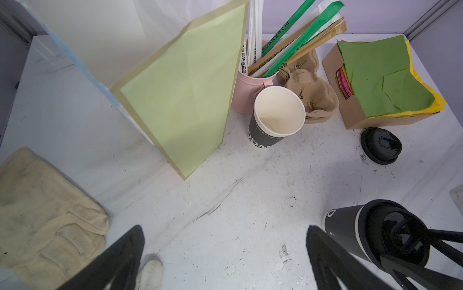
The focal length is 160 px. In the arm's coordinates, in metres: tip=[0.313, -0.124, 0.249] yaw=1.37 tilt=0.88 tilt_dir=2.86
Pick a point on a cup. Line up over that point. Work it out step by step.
Cup: pixel (278, 116)
Where the gripper would land: (213, 224)
Error right in the picture ≈ 0.130 m
Error up in the picture ≈ 0.191 m
Picture right, in the arm's axes = (cos(yaw), sin(yaw)) = (cos(1.37), sin(1.37)) = (0.199, 0.980)
Picture up, in the arm's axes = (-sin(yaw), cos(yaw)) = (-0.980, 0.199)
Move = error right × picture right + error up × picture up = 0.130 × (0.199, 0.980) + 0.191 × (-0.980, 0.199) = (-0.161, 0.165) m
Goal = tip + move = (0.313, -0.124) + (-0.161, 0.165) = (0.152, 0.041) m
Length of the move = √((-0.161)² + 0.165²) = 0.231 m
Lined up to begin with (within 0.02 m)? 0.231 ≥ 0.02, so no
